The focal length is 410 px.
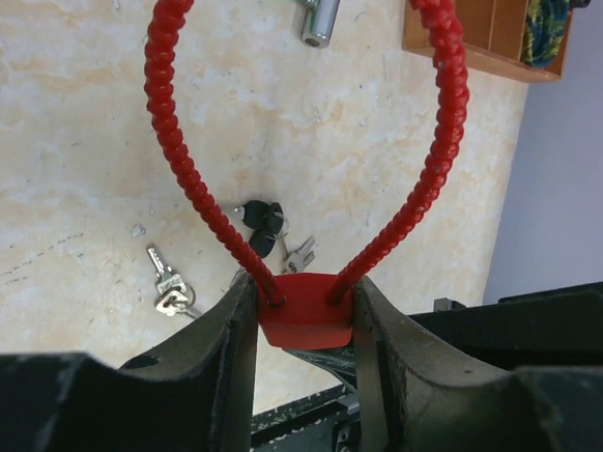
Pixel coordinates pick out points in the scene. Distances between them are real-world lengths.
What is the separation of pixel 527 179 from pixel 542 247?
114 millimetres

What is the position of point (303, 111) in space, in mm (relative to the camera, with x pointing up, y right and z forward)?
(92, 1, 329)

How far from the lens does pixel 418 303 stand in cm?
52.3

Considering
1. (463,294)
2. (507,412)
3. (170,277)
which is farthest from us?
(463,294)

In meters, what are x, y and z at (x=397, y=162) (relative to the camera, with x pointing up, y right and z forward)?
(0.068, 0.102, 0.432)

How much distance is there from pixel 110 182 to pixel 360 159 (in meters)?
0.229

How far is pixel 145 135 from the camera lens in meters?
0.248

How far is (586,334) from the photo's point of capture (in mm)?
140

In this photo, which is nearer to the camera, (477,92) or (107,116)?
(107,116)

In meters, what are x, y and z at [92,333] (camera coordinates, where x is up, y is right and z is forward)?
(-0.066, -0.129, 0.248)

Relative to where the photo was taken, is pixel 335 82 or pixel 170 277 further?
pixel 335 82

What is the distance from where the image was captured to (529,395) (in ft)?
0.112

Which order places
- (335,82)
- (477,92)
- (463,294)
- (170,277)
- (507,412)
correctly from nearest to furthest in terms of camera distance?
(507,412) < (170,277) < (335,82) < (477,92) < (463,294)

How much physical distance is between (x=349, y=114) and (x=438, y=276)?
0.936 ft

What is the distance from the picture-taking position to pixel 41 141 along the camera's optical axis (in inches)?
8.35

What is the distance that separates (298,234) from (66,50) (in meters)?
0.210

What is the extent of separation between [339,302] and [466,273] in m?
0.535

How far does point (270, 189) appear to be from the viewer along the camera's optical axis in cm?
32.2

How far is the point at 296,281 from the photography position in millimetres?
137

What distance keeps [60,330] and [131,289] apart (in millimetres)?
45

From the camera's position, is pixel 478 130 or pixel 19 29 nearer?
pixel 19 29

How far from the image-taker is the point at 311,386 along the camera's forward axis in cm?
40.5

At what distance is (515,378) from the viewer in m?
0.037
